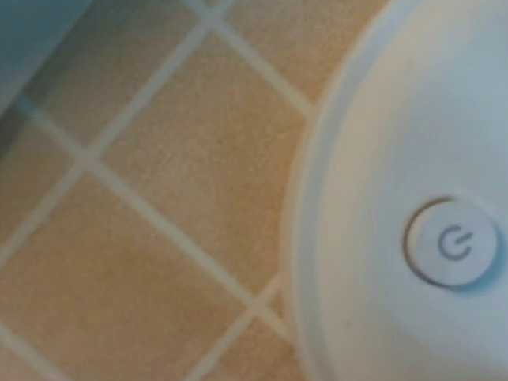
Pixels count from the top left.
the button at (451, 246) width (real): 16 millimetres.
